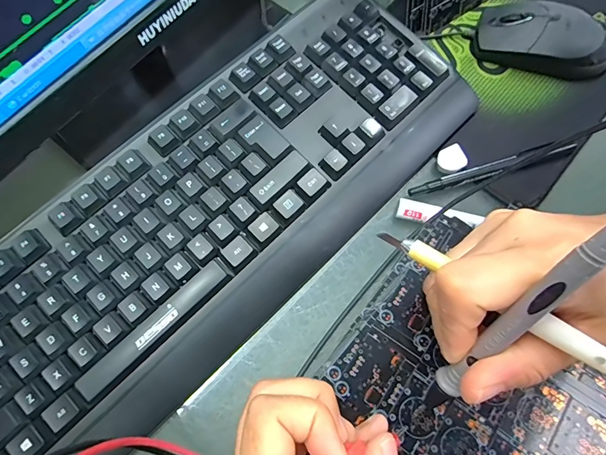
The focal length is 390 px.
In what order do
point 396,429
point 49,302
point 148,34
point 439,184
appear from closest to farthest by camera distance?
point 396,429
point 49,302
point 148,34
point 439,184

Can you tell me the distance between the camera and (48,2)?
407 millimetres

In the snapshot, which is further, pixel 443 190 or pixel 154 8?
pixel 443 190

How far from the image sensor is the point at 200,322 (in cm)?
25.8

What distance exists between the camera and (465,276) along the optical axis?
0.152 m

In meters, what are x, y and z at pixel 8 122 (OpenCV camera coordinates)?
(-0.182, -0.065, 0.229)

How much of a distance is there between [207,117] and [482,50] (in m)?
0.248

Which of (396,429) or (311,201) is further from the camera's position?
(311,201)

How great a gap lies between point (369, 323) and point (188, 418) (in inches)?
5.38

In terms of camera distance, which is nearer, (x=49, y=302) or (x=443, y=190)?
(x=49, y=302)

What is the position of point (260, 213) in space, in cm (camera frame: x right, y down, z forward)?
(-3.0, -1.0, 26.8)

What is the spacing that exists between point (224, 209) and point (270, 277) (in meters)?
0.058

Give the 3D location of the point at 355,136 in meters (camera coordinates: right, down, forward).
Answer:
(0.038, -0.068, 0.289)

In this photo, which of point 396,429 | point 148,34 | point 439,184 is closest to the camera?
point 396,429

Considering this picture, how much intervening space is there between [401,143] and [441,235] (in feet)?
0.301

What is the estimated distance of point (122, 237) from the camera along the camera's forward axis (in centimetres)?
25.4

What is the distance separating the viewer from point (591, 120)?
336 mm

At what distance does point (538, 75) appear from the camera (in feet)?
1.147

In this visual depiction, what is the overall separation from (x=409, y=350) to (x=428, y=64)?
0.222 m

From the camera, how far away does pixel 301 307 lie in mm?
280

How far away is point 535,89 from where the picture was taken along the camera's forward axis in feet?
1.143

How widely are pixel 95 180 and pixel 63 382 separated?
0.431 ft

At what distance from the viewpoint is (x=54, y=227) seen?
253mm
